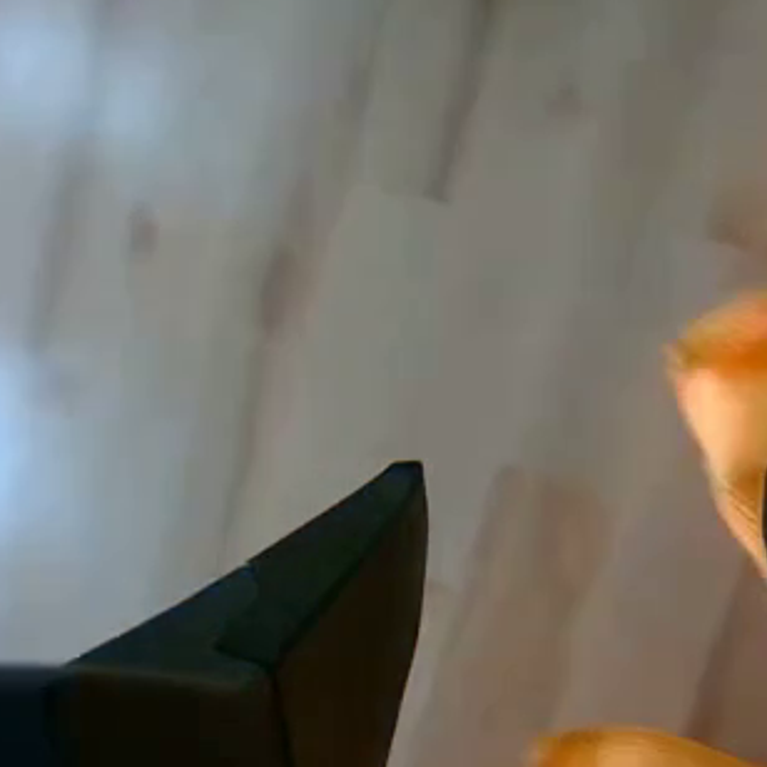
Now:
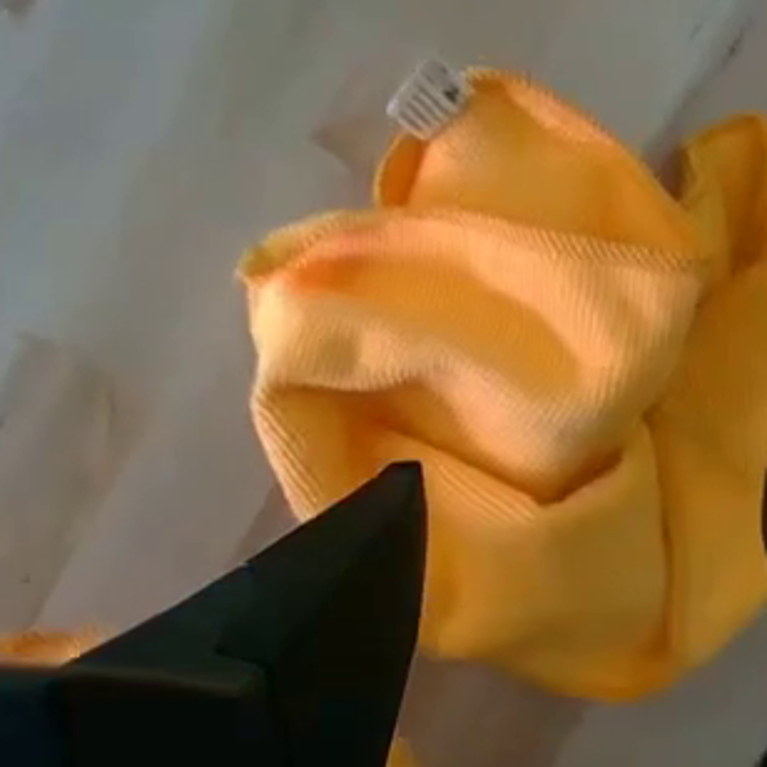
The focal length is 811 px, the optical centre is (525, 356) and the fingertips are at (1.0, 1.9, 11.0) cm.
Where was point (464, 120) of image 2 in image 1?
out of view
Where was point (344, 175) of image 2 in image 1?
[745, 258]
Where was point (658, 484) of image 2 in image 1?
out of view
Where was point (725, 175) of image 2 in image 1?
out of view
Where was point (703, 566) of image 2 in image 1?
out of view
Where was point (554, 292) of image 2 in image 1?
out of view
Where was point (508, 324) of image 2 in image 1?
out of view
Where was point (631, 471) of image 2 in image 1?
out of view
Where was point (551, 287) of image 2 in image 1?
out of view
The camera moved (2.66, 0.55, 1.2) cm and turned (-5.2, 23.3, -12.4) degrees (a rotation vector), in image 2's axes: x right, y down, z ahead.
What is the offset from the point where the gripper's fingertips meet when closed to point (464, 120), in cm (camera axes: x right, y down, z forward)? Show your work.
Same point in image 1: out of view, so can't triangulate
Estimated depth ≈ 22.2 cm
Right of the camera = (x - centre x) × depth / focal length = (464 - 525) × 22.2 / 811 = -1.7 cm
Down from the camera = (y - centre y) × depth / focal length = (120 - 356) × 22.2 / 811 = -6.5 cm
From the fingertips = (right, down, depth) - fingertips = (-1.7, -6.5, 22.2) - (1.0, 1.9, 11.0) = (-2.7, -8.4, 11.2) cm
Between the fingers? no
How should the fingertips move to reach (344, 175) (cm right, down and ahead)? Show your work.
Same point in image 1: (745, 258)
Lens distortion: small
Without the rotation = (745, 258) rotated by (5.2, -23.3, 12.4) degrees = (436, 199)
Disparity in x = 436 - 344 = 92 px
Pixels from centre = 436 - 525 = -89 px
Depth = (focal length × move right - pixels from centre × move ahead) / disparity = (811 × 2.66 - (-89) × 1.2) / 92 = (2157.26 - (-106.8)) / 92 = 2264.06 / 92 = 24.6 cm
Right of the camera = (x - centre x) × depth / focal length = (344 - 525) × 24.6 / 811 = -5.5 cm
Down from the camera = (y - centre y) × depth / focal length = (175 - 356) × 24.6 / 811 = -5.5 cm
From the fingertips = (right, down, depth) - fingertips = (-5.5, -5.5, 24.6) - (1.0, 1.9, 11.0) = (-6.5, -7.4, 13.6) cm
Between the fingers? no
